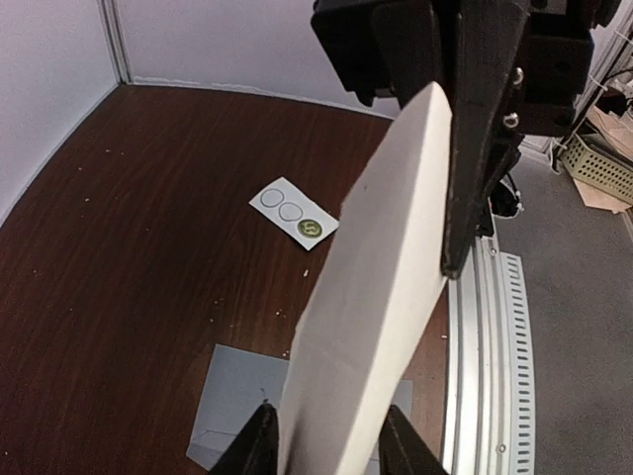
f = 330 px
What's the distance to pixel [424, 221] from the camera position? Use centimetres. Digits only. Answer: 6.7
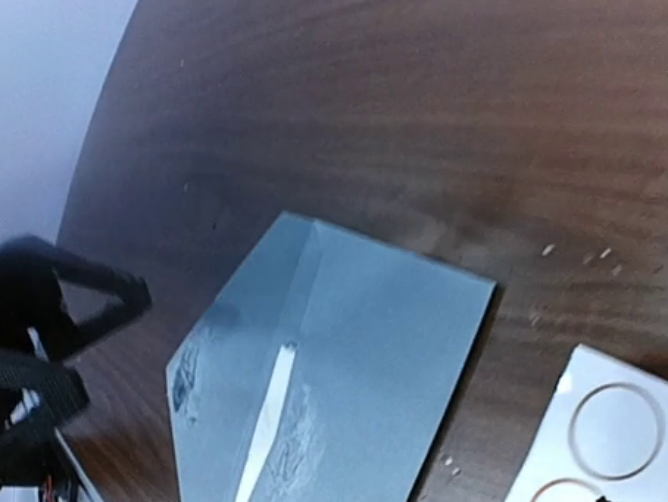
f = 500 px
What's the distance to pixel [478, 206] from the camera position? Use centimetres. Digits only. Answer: 19.6
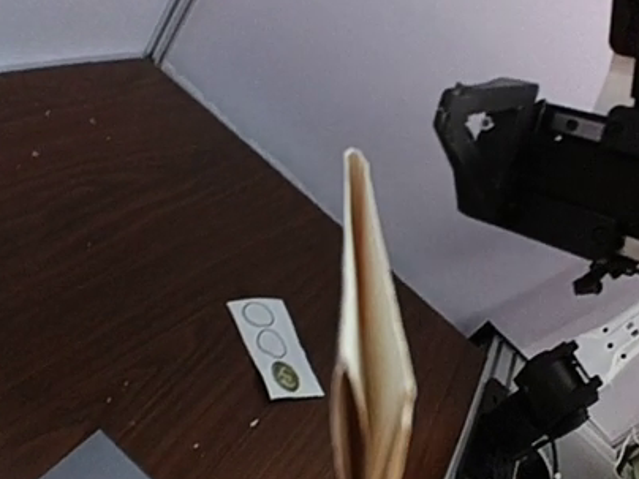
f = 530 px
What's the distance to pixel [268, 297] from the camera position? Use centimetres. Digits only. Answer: 55.8
